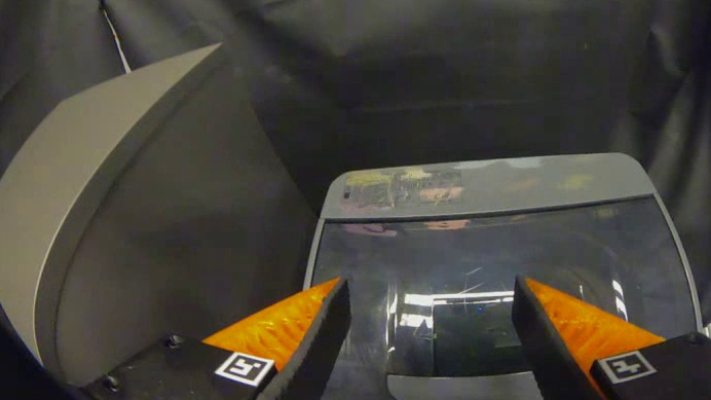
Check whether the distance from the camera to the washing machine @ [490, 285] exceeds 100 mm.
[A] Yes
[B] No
[A]
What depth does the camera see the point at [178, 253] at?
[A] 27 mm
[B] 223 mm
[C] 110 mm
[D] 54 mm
[B]
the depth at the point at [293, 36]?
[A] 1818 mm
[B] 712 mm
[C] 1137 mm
[B]
